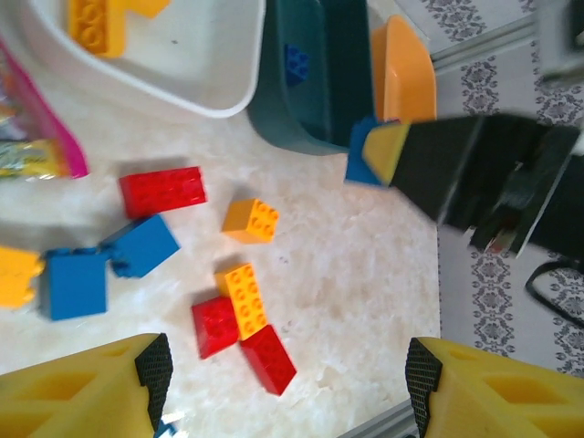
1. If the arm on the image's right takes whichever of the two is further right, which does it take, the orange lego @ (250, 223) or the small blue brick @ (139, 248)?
The orange lego
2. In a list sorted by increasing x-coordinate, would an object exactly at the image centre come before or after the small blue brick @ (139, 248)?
After
